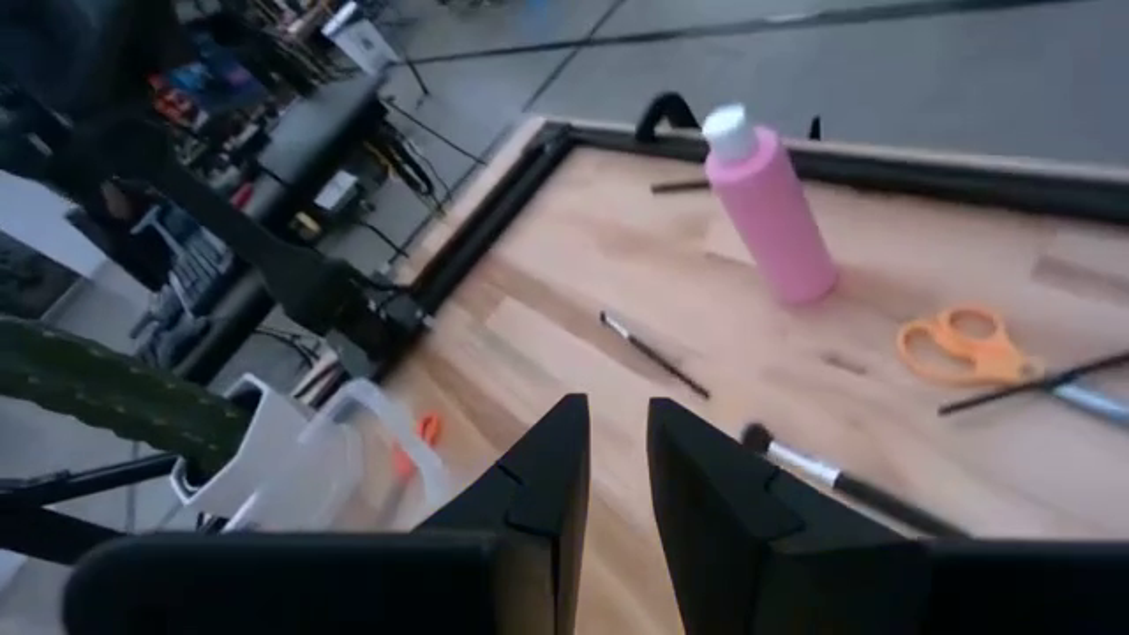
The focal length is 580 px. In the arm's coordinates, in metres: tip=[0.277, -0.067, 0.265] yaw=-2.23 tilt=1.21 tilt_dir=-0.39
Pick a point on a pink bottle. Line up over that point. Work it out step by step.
Pink bottle: pixel (770, 209)
Going straight down, the gripper lands: below the picture
Error right in the picture ≈ 0.029 m
Error up in the picture ≈ 0.246 m
Picture right, in the arm's axes = (cos(yaw), sin(yaw)) = (cos(-2.23), sin(-2.23)) = (-0.612, -0.790)
Picture up, in the arm's axes = (-sin(yaw), cos(yaw)) = (0.790, -0.612)
Move = error right · picture right + error up · picture up = 0.029 · (-0.612, -0.790) + 0.246 · (0.790, -0.612) = (0.177, -0.173) m
New position = tip + move = (0.277, -0.067) + (0.177, -0.173) = (0.454, -0.240) m
Distance to move = √(0.177² + (-0.173)²) = 0.248 m
Lined up before moving (within 0.02 m)? 0.248 ≥ 0.02, so no
